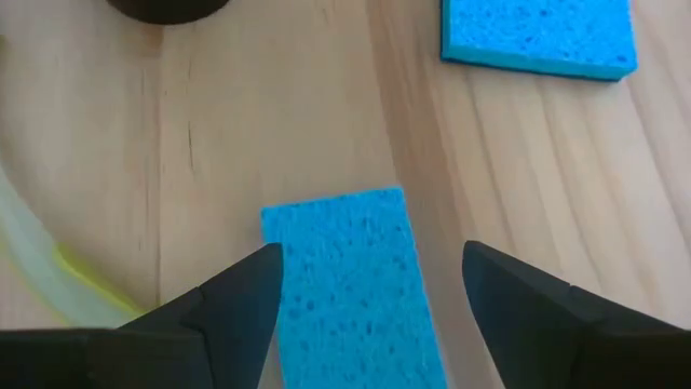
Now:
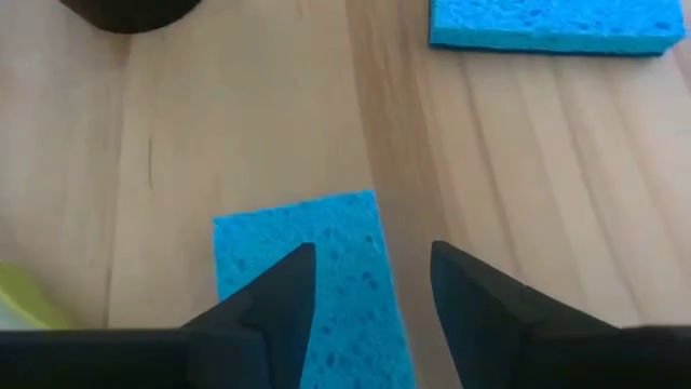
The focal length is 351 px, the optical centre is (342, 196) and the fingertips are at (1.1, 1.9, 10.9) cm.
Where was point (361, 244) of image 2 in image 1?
[392, 232]
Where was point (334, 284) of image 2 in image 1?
[370, 266]
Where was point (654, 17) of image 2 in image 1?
[617, 51]
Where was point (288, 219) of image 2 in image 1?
[329, 210]
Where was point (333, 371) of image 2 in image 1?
[371, 337]
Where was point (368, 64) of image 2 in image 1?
[389, 69]
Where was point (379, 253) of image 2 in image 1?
[407, 240]
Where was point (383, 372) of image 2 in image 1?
[412, 337]
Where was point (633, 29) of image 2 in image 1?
[601, 60]
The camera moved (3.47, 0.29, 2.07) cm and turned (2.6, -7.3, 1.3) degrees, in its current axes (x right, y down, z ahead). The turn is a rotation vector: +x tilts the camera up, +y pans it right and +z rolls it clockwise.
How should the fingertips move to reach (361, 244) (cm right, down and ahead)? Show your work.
In image 1: (392, 232)
Lens distortion: small
With the camera's turn undone = (392, 232) rotated by (-2.6, 7.3, -1.3) degrees = (440, 248)
Disparity in x = 440 - 361 = 79 px
Pixels from centre = 440 - 342 = 98 px
Depth = (focal length · move right - pixels from centre · move ahead) / disparity = (351 · 3.47 - 98 · 2.07) / 79 = (1217.97 - 202.86) / 79 = 1015.11 / 79 = 12.8 cm
Right of the camera = (x - centre x) · depth / focal length = (361 - 342) · 12.8 / 351 = 0.7 cm
Down from the camera = (y - centre y) · depth / focal length = (244 - 196) · 12.8 / 351 = 1.8 cm
From the fingertips = (right, down, depth) - fingertips = (0.7, 1.8, 12.8) - (1.1, 1.9, 10.9) = (-0.4, -0.1, 1.9) cm
Between the fingers? no
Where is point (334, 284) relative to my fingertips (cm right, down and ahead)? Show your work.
In image 1: (370, 266)
Lens distortion: small
With the camera's turn undone = (370, 266) rotated by (-2.6, 7.3, -1.3) degrees = (418, 283)
Disparity in x = 418 - 334 = 84 px
Pixels from centre = 418 - 342 = 76 px
Depth = (focal length · move right - pixels from centre · move ahead) / disparity = (351 · 3.47 - 76 · 2.07) / 84 = (1217.97 - 157.32) / 84 = 1060.65 / 84 = 12.6 cm
Right of the camera = (x - centre x) · depth / focal length = (334 - 342) · 12.6 / 351 = -0.3 cm
Down from the camera = (y - centre y) · depth / focal length = (284 - 196) · 12.6 / 351 = 3.2 cm
From the fingertips = (right, down, depth) - fingertips = (-0.3, 3.2, 12.6) - (1.1, 1.9, 10.9) = (-1.4, 1.3, 1.7) cm
Between the fingers? no
